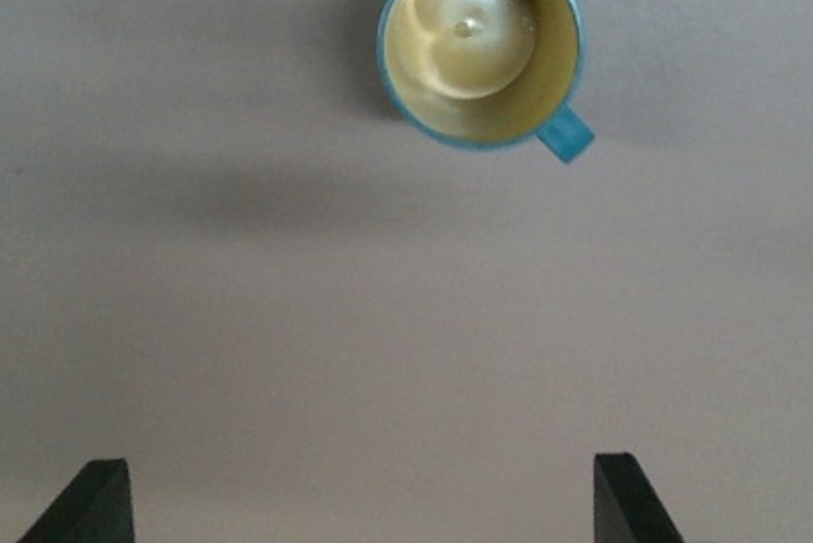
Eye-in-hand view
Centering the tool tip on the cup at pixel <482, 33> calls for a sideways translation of 0.046 metres to the right.
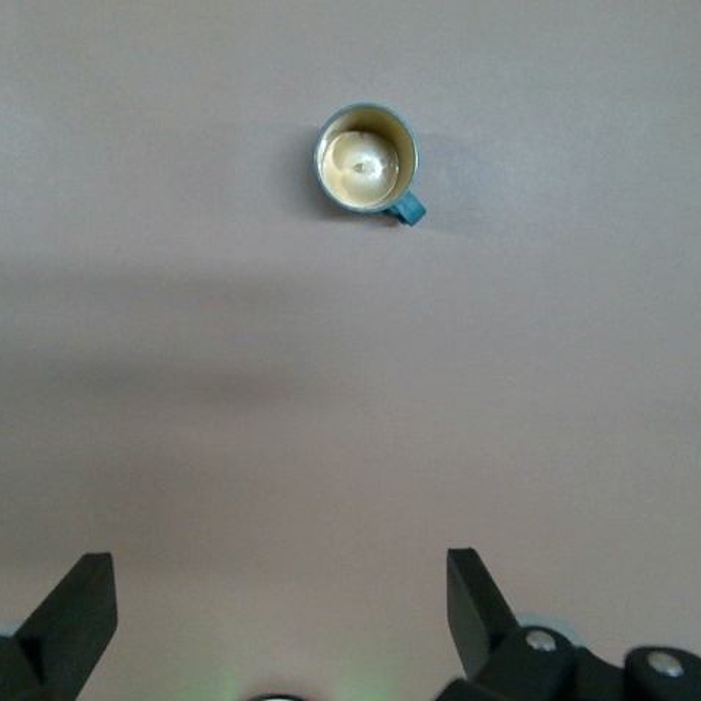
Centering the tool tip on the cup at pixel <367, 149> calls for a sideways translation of 0.058 metres to the right.
